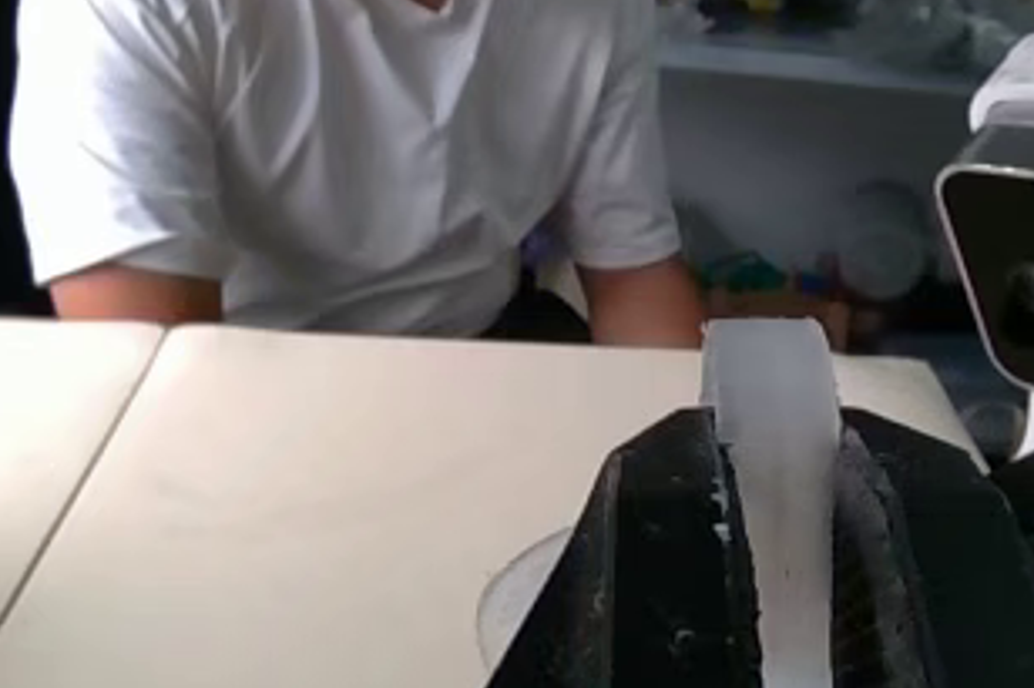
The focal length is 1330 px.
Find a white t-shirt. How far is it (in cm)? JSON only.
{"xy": [357, 55], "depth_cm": 87.1}
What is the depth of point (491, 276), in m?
1.025
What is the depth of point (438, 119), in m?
0.913
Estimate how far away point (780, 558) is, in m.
0.095
